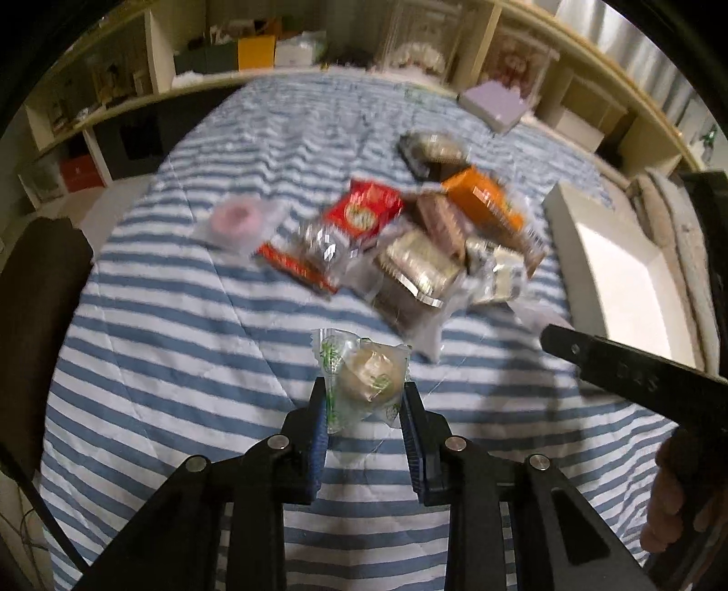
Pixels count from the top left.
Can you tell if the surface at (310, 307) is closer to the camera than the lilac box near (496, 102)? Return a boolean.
True
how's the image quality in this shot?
it's a bit soft and grainy, with dark rounded corners, but the main items are easy to make out.
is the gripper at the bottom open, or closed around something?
closed around a clear packet
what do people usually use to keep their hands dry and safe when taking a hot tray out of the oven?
oven mitts
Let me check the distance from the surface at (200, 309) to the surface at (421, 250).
13.7 cm
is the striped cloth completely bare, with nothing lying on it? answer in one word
no
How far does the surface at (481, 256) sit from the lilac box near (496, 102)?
33.1 cm
